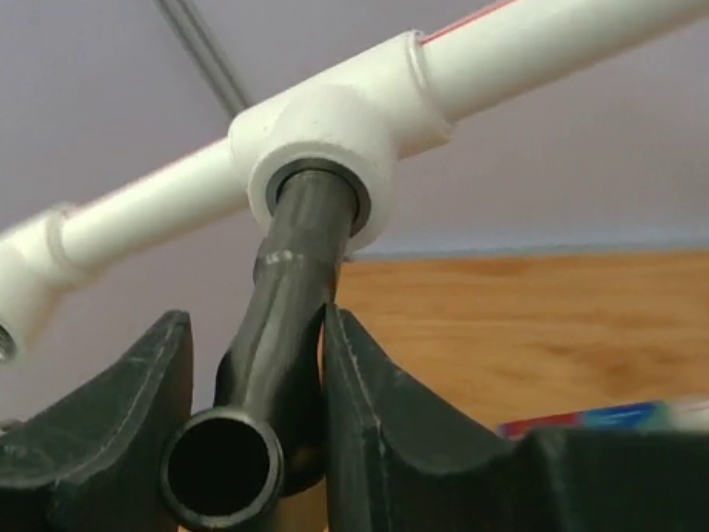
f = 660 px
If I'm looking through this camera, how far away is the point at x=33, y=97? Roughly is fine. Approx. 68 cm
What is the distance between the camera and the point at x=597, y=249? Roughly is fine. Approx. 72 cm
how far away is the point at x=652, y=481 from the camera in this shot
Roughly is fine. Approx. 4 cm
